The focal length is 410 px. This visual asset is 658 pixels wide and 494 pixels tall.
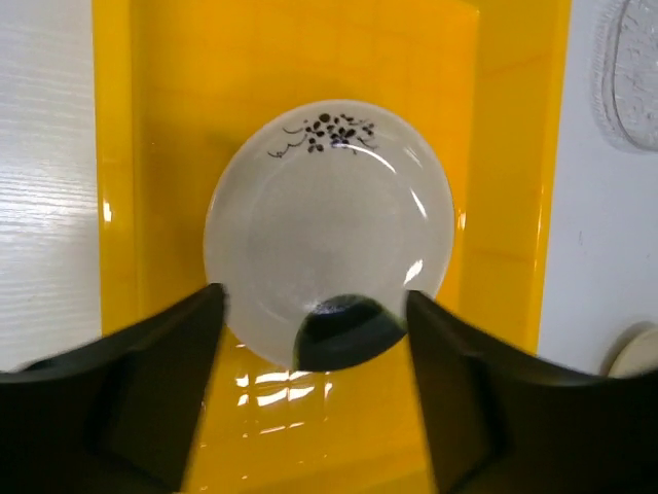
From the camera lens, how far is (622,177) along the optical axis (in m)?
0.381

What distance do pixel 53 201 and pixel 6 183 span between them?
19 millimetres

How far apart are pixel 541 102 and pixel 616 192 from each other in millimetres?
199

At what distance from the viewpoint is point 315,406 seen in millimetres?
259

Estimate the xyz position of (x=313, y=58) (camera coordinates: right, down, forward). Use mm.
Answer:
(-9, -110, 230)

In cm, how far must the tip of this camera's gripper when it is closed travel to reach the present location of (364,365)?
14.0

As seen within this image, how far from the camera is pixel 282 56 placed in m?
0.222

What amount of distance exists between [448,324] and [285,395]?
17.1 cm

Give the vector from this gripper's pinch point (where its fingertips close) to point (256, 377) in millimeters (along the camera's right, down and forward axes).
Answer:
(-37, 58, 90)

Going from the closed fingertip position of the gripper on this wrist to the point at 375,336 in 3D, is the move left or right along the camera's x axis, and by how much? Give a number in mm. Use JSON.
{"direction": "right", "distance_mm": 32}

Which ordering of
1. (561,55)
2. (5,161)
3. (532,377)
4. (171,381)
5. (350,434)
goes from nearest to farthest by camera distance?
(532,377) → (171,381) → (5,161) → (561,55) → (350,434)

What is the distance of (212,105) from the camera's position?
21.0 centimetres

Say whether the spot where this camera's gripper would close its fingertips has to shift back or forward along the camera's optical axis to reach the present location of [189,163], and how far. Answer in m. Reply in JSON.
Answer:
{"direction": "forward", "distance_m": 0.059}

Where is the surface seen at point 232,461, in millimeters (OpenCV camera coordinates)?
(-57, 126, 239)

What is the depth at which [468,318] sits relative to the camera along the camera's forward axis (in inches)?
11.69

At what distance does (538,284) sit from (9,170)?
290 mm

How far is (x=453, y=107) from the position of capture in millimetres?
279

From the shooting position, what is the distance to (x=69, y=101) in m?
0.183

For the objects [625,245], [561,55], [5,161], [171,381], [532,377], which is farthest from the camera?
[625,245]

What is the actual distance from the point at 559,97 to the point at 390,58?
0.349 feet

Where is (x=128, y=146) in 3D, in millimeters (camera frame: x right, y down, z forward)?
(-71, -37, 143)

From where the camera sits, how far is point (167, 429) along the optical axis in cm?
10.1

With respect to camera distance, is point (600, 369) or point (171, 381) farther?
point (600, 369)

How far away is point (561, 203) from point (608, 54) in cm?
13.7

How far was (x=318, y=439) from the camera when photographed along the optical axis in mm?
263

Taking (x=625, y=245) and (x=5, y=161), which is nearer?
(x=5, y=161)
